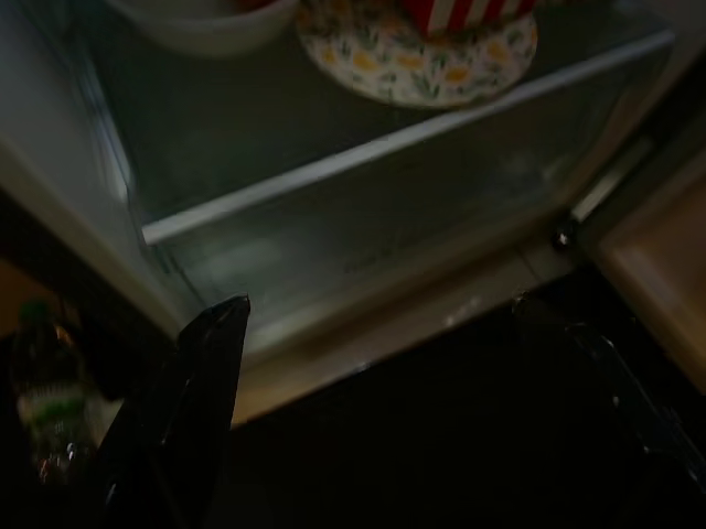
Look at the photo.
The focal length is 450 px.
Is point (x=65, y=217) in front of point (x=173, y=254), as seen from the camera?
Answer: yes
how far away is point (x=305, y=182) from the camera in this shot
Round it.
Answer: 0.28 m
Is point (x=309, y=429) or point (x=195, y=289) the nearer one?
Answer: point (x=195, y=289)
